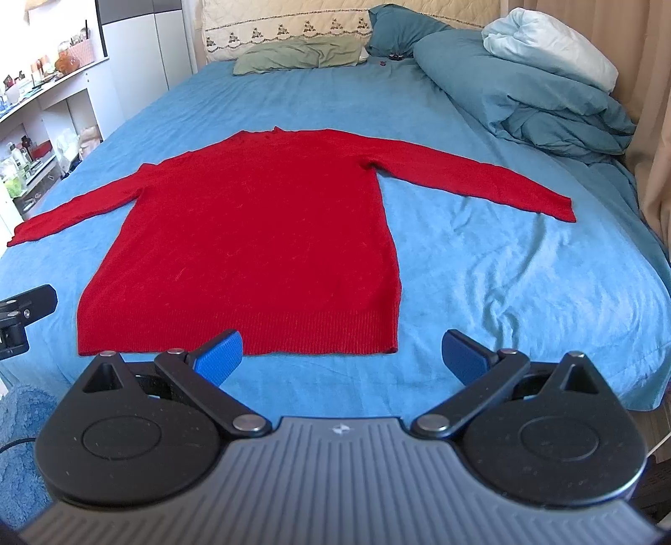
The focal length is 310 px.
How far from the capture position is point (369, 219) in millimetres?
433

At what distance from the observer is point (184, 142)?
65.9 centimetres

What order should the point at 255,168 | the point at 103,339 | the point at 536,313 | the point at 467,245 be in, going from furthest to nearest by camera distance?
1. the point at 255,168
2. the point at 467,245
3. the point at 536,313
4. the point at 103,339

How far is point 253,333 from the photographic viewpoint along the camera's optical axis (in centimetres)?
29.8

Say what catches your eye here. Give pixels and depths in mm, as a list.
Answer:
- blue bedsheet [503, 260]: 392 mm
- red long-sleeved sweater [260, 234]: 407 mm

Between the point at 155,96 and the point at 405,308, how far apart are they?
168.6 centimetres

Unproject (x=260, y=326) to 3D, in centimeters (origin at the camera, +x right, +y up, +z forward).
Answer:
(-8.3, -6.1, 30.4)

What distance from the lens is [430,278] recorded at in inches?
14.52

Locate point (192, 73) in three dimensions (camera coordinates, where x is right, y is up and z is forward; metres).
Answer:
(-0.987, 1.270, 1.592)

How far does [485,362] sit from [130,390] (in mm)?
103

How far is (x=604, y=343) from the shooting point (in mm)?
284

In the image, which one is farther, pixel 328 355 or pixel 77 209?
pixel 77 209

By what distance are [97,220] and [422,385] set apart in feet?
1.948

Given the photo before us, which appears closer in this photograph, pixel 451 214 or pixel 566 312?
pixel 566 312

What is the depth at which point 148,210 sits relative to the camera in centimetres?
44.7

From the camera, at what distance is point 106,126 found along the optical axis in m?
0.910

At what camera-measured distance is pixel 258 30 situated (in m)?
1.366

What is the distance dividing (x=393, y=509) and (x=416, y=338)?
0.281m
